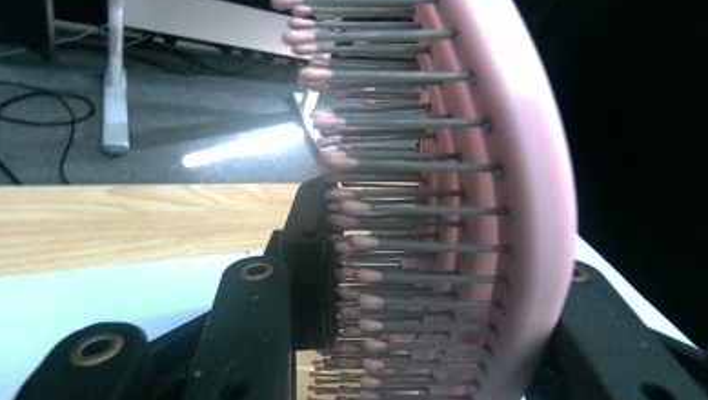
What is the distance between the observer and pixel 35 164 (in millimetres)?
1050

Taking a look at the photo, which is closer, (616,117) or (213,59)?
(616,117)

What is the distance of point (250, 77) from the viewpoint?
6.078ft

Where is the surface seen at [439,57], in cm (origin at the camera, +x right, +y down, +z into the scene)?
(1.3, -2.3, 6.2)

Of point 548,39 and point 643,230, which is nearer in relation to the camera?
point 643,230

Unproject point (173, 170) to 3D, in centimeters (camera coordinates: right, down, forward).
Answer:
(-56.3, -9.4, 122.9)

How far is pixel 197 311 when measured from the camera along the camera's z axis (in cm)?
23.3

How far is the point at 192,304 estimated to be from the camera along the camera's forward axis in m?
0.235

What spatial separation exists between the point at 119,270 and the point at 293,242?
7.99 inches

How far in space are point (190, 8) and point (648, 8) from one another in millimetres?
1366

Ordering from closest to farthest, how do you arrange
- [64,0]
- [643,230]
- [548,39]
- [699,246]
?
[699,246] → [643,230] → [548,39] → [64,0]

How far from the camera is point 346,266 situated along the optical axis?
8.0cm

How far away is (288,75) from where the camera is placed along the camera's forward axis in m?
2.007

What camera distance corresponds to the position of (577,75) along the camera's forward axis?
1.140m

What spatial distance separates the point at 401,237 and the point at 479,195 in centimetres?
1.9

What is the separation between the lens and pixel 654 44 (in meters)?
0.983

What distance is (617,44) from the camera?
1.055m

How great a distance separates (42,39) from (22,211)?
1260 millimetres

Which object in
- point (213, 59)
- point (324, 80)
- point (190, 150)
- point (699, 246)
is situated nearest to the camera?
point (324, 80)

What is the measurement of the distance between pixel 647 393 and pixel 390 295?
4.1 centimetres

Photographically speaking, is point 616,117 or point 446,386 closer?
point 446,386

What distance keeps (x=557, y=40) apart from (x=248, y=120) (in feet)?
3.693

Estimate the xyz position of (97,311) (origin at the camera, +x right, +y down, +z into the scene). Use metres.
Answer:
(-0.139, 0.060, 0.212)
